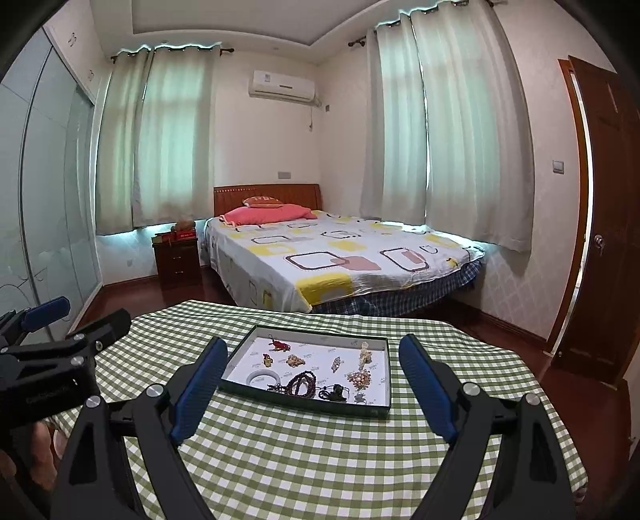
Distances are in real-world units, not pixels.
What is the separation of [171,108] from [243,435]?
9.531ft

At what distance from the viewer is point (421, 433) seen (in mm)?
325

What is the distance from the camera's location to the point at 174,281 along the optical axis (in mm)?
2186

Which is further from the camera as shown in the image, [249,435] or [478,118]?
[478,118]

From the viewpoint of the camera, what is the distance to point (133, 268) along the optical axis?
7.284 feet

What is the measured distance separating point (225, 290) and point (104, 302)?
136.9cm

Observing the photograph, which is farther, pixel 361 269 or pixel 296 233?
pixel 296 233

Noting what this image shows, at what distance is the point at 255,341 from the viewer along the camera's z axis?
60.5cm

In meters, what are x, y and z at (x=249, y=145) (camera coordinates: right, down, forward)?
(-0.734, -1.548, 2.561)

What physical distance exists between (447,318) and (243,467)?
1762mm

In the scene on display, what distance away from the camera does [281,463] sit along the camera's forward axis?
28.7cm

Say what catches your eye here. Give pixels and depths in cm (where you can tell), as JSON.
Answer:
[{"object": "red tassel charm", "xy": [279, 345], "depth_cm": 57.2}, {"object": "gold brooch", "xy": [359, 377], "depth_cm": 47.0}, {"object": "white bangle", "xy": [262, 377]}]

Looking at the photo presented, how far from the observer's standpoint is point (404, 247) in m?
1.373

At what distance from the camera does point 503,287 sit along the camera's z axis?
1.365 m

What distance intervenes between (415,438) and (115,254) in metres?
2.953

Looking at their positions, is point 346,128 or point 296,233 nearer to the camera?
point 296,233

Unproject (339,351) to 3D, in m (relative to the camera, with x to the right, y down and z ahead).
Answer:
(0.067, 0.182, 0.560)

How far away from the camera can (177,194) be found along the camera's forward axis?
2.231 meters
